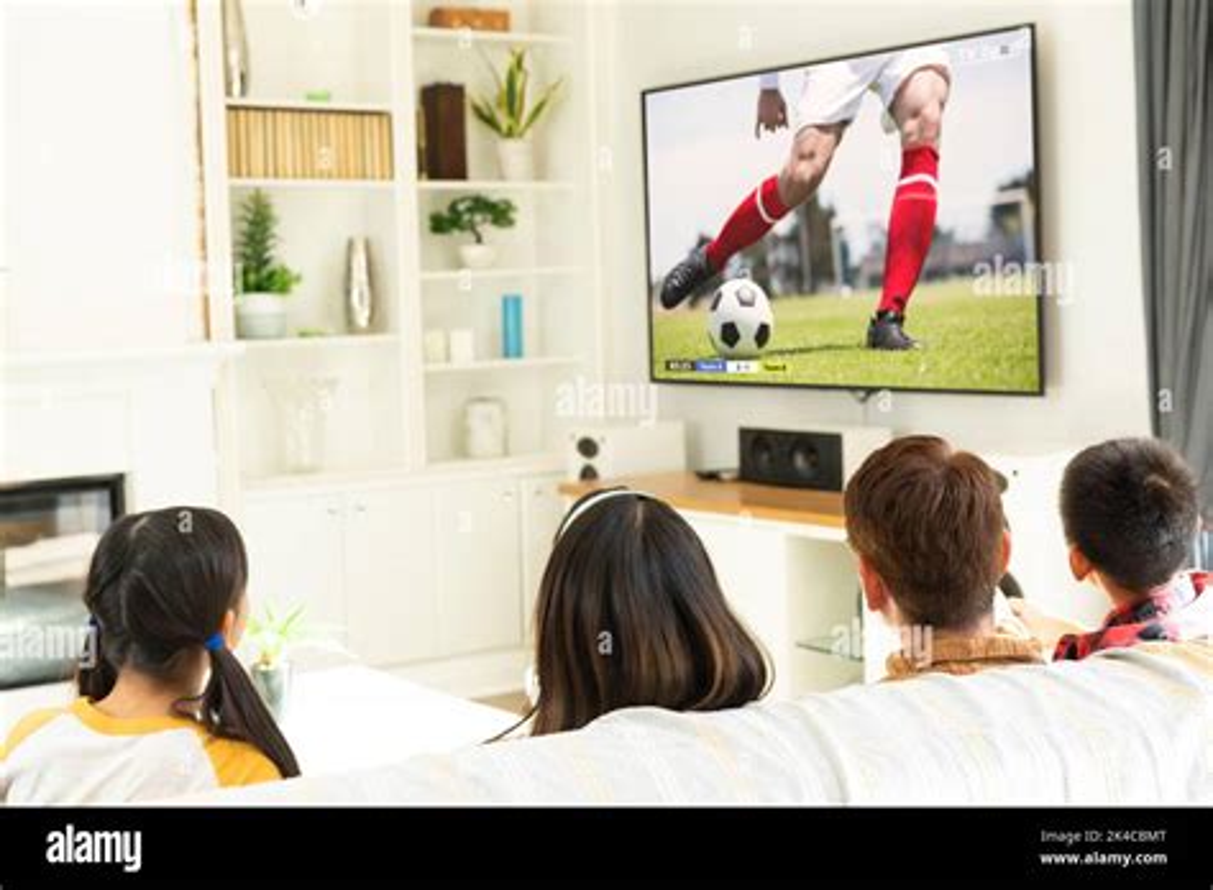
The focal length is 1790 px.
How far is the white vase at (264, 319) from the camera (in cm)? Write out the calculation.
Edges: (235, 316), (287, 317)
Real size: about 17.0 cm
Apparent size = sqrt((287 - 235)^2 + (317 - 316)^2) = 52 px
Depth = focal length * real size / apparent size = 1790 * 17.0 / 52 = 585.2 cm
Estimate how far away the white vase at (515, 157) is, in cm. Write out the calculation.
Edges: (515, 137), (515, 181)
Real size: about 15.7 cm
Apparent size = 181 - 137 = 44 px
Depth = focal length * real size / apparent size = 1790 * 15.7 / 44 = 638.7 cm
